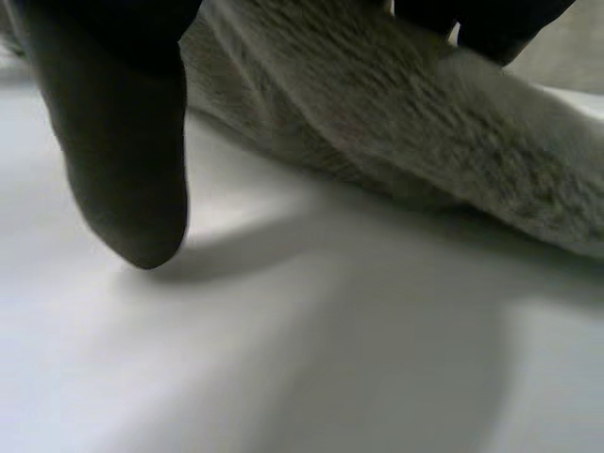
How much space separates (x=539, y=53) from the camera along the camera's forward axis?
0.53m

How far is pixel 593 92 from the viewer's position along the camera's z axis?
0.50 meters

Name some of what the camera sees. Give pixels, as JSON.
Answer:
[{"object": "towel", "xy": [425, 141]}]

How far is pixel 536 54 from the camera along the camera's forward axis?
531 millimetres

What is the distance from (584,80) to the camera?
0.51m
